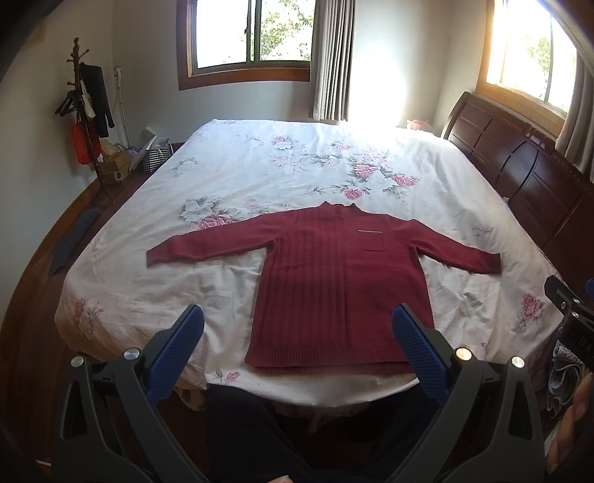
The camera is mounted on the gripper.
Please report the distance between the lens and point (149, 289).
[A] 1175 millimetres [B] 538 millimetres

B

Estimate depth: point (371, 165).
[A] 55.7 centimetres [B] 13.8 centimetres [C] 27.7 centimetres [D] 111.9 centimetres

D

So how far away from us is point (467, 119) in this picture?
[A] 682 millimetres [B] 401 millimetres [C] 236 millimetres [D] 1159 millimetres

D

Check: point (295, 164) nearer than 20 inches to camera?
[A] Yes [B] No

B

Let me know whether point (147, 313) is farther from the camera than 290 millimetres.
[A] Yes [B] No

A

